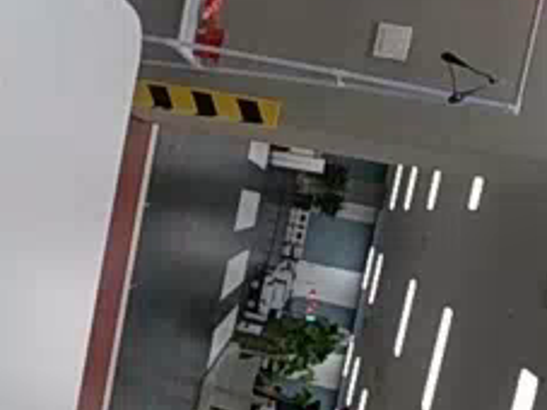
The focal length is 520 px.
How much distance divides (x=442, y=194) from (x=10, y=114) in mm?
8104

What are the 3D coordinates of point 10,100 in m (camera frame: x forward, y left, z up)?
(0.367, 0.195, 0.078)

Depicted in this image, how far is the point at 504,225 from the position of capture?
5226 millimetres

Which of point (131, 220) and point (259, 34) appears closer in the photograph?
point (259, 34)

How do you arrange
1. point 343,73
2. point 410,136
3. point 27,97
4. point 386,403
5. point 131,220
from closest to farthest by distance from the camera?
point 27,97 → point 343,73 → point 410,136 → point 131,220 → point 386,403

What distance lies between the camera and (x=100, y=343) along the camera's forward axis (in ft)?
9.805

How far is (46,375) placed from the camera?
49.3 centimetres

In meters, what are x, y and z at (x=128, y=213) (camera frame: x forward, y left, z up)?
(2.990, 0.854, -0.049)

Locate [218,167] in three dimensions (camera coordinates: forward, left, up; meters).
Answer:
(5.219, 0.570, 0.371)

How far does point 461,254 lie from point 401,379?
8.465ft

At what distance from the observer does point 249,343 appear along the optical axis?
8.634m

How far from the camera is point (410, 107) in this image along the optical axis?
201.9cm

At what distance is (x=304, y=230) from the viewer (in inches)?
553.41

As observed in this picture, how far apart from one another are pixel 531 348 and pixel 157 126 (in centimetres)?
312.2

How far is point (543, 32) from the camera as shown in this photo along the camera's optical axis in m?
1.981

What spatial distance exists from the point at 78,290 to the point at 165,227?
336.9 centimetres

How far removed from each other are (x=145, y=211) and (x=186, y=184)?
88.8 cm

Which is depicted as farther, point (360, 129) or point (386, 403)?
point (386, 403)

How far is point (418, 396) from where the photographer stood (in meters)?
6.820

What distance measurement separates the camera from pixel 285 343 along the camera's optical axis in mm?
8952

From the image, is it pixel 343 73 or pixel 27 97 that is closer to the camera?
pixel 27 97

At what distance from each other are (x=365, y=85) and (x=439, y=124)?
30.4 cm

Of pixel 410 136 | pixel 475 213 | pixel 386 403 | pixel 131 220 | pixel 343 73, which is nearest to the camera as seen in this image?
pixel 343 73
